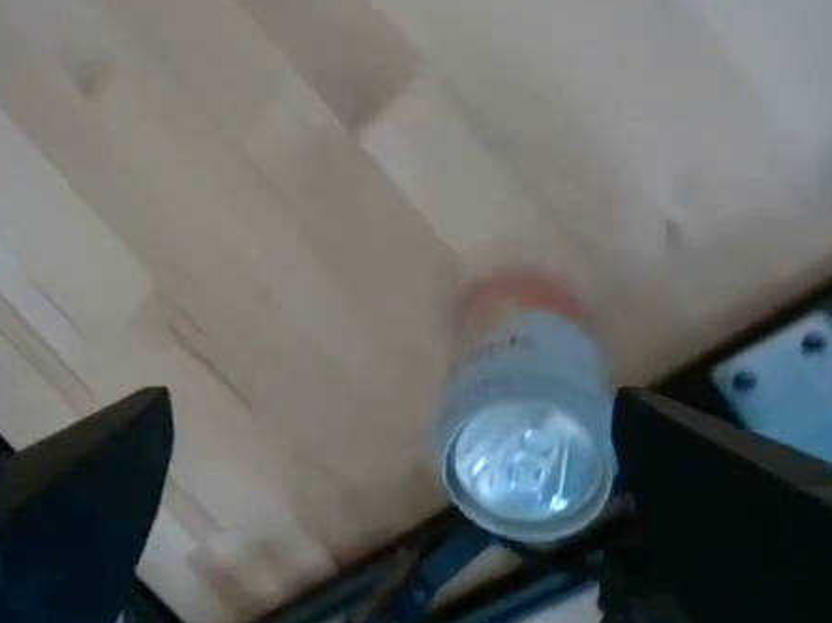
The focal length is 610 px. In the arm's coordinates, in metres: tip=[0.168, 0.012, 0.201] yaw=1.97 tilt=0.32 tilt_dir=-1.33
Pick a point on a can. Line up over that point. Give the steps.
Can: pixel (523, 445)
Going straight down, the gripper lands at: (490, 232)
Gap right in the image: about 0.023 m
Gap up in the image: about -0.048 m
Image right, in the arm's axes = (cos(yaw), sin(yaw)) = (cos(1.97), sin(1.97)) = (-0.389, 0.921)
Image up, in the arm's axes = (-sin(yaw), cos(yaw)) = (-0.921, -0.389)
Move = gap right * image right + gap up * image up = 0.023 * (-0.389, 0.921) + (-0.048) * (-0.921, -0.389) = (0.035, 0.040) m
Target = tip + move = (0.168, 0.012) + (0.035, 0.040) = (0.203, 0.052) m
Distance to move = sqrt(0.035^2 + 0.040^2) = 0.053 m
Lined up already (within 0.02 m)? 0.053 >= 0.02, so no
